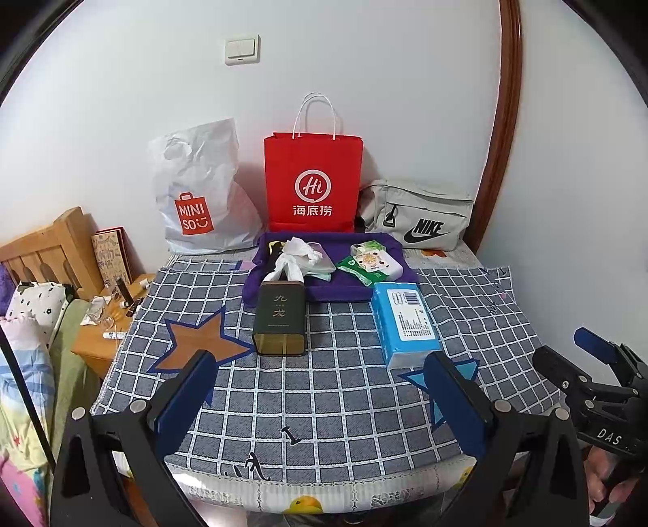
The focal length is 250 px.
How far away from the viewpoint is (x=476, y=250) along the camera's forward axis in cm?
81.1

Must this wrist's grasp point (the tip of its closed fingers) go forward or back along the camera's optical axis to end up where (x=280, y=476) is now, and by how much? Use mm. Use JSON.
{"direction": "forward", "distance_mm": 110}

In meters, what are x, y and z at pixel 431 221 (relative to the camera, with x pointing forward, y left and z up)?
(0.613, -0.302, 0.163)

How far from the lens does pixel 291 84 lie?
0.478 metres

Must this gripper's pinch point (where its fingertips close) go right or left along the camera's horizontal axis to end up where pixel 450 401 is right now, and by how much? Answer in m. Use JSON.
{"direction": "right", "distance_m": 0.052}

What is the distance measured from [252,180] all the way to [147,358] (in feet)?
1.724

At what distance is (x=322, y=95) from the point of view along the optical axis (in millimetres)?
506

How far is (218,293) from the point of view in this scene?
0.486 metres

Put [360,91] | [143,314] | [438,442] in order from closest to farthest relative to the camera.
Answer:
[438,442] < [143,314] < [360,91]

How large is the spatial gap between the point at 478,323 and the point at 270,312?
16.77 inches

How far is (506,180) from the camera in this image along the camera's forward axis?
1.975 ft

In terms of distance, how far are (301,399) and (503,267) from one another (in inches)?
26.70

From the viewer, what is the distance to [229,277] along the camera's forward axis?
0.524 meters

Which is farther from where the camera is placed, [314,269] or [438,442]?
[314,269]

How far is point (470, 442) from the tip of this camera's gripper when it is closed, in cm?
9.0

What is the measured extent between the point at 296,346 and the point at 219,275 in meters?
0.265

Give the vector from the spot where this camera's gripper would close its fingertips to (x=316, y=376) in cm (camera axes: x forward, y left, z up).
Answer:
(23.6, 0.6, -11.2)

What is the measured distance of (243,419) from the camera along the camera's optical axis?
30.1 cm

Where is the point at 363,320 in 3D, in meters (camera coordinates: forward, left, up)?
(0.461, -0.082, -0.072)

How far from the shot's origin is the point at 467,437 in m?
0.064

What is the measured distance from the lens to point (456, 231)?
638 millimetres

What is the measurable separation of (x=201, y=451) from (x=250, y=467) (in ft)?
0.230

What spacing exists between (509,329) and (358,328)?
0.365m

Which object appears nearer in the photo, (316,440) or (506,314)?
(316,440)

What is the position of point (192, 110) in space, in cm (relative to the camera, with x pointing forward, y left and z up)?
(47.8, 33.9, 45.5)

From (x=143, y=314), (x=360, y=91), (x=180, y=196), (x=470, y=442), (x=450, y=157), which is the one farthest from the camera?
(x=450, y=157)

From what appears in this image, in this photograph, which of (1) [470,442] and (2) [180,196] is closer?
(1) [470,442]
